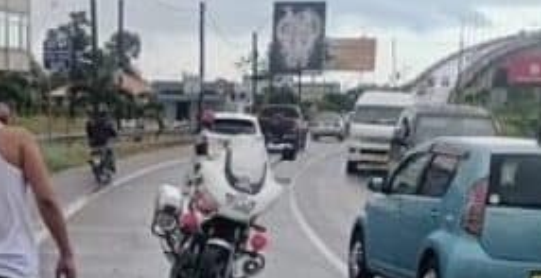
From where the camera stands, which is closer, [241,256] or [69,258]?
[69,258]

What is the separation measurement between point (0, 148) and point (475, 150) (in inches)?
210

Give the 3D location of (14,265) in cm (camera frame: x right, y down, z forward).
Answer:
(-110, 55, 456)

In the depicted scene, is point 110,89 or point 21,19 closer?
point 110,89

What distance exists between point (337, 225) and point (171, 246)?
689cm

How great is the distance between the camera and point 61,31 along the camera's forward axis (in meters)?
77.5

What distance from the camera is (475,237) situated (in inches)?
346

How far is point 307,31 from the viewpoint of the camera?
78.6 m

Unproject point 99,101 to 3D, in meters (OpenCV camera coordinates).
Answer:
(-6.43, -1.44, 40.25)

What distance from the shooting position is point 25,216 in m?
4.66

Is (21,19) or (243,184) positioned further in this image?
(21,19)

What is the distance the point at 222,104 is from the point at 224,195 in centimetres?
6721

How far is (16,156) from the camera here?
4.63 m

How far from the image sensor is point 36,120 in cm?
6237

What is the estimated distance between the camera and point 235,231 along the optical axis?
358 inches

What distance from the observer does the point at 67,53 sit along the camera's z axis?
49575 mm

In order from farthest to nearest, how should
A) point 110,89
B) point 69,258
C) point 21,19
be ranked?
point 21,19 → point 110,89 → point 69,258

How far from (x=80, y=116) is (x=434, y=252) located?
53.8 metres

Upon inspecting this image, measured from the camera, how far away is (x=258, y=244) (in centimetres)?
941

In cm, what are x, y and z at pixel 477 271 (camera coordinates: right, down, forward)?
(160, 104, 870)

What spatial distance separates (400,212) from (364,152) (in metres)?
22.2

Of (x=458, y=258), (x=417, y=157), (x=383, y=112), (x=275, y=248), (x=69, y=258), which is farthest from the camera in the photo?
(x=383, y=112)

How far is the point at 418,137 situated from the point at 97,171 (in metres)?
7.34
